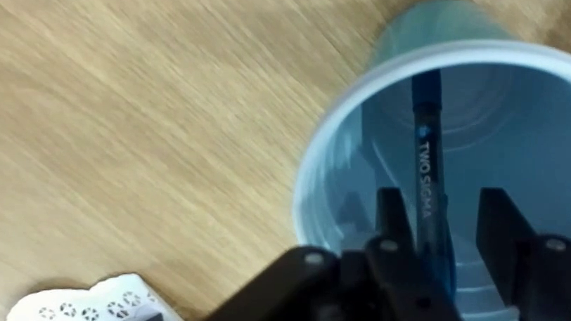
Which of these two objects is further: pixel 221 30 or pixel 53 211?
pixel 53 211

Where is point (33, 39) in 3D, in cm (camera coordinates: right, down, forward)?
(-12.1, -5.9, 26.7)

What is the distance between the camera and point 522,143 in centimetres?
18.9

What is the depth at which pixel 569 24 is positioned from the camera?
0.208m

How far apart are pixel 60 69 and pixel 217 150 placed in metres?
0.086

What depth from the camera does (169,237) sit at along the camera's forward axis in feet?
1.042

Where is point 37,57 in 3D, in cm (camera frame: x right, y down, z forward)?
(-12.1, -5.1, 27.2)

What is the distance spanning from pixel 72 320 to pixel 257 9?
0.259 m

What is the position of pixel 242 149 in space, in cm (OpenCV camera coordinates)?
(-2.2, -0.6, 27.6)

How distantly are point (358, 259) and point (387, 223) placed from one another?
1.7cm

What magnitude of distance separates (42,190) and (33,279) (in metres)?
0.079

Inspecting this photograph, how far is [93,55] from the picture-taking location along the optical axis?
0.869 feet

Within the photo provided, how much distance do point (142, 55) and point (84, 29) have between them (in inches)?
1.12

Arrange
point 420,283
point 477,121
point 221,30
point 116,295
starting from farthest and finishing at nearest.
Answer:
point 116,295
point 221,30
point 477,121
point 420,283

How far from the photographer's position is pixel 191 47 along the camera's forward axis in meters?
0.251

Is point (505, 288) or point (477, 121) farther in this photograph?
point (477, 121)

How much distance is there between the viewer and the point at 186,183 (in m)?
0.294

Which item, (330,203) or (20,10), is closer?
(330,203)

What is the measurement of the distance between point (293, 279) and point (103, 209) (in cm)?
23.1

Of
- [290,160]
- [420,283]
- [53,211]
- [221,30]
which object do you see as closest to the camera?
[420,283]

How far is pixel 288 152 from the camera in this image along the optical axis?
271mm

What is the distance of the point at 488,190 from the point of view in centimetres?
15.9

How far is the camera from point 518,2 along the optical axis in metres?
0.209
